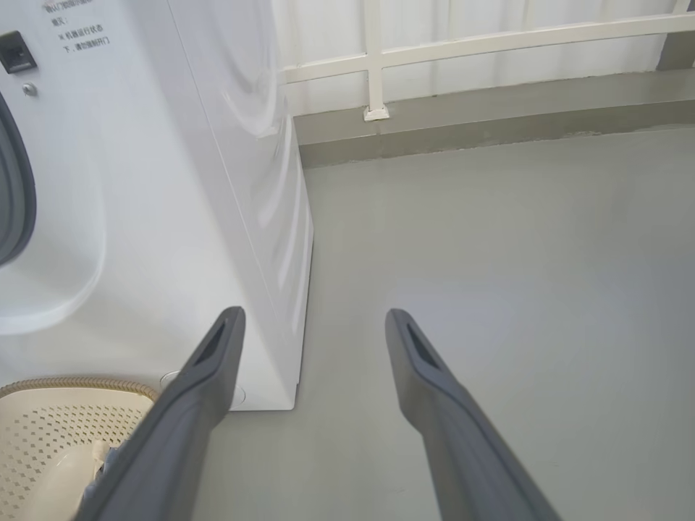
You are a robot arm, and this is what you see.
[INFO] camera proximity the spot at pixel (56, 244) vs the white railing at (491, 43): spot at pixel (56, 244)
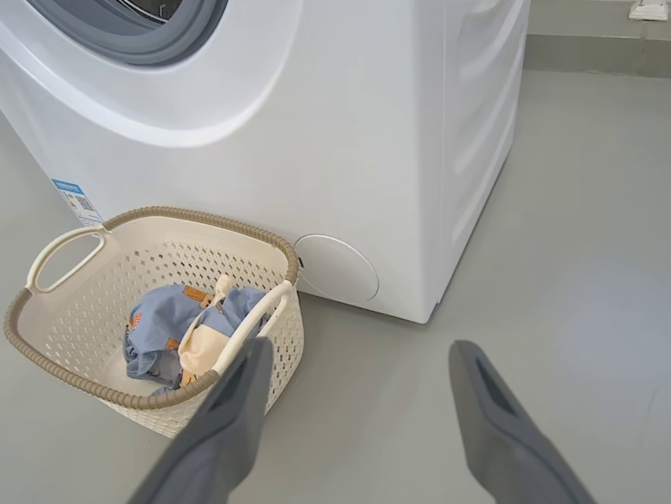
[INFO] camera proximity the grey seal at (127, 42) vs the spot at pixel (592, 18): grey seal at (127, 42)
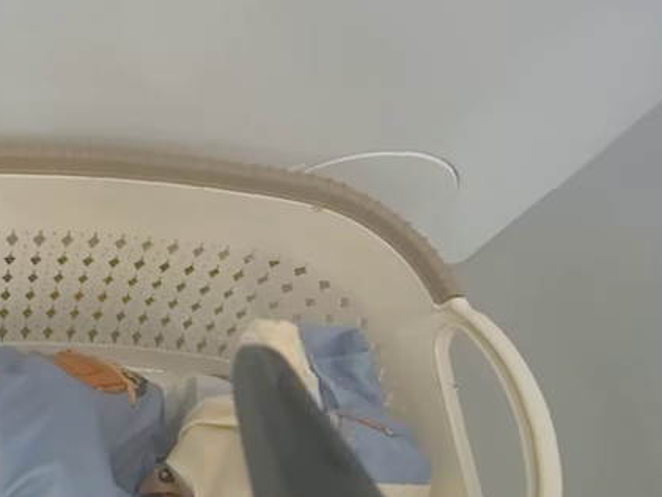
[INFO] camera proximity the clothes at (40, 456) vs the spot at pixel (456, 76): clothes at (40, 456)
